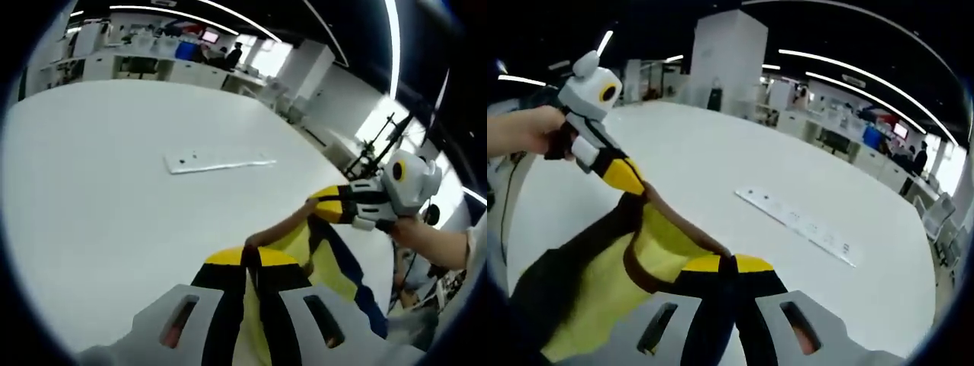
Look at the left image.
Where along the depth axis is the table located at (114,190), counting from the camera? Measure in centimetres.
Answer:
17.4 centimetres.
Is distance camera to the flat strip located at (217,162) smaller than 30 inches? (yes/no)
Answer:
Yes
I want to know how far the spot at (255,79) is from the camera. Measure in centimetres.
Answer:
Close to 302.3 centimetres.
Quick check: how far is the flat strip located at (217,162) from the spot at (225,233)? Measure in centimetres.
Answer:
Around 16.0 centimetres.
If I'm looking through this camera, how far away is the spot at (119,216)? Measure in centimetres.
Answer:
Somewhere near 15.7 centimetres.
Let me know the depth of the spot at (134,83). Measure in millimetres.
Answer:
457 millimetres or so.
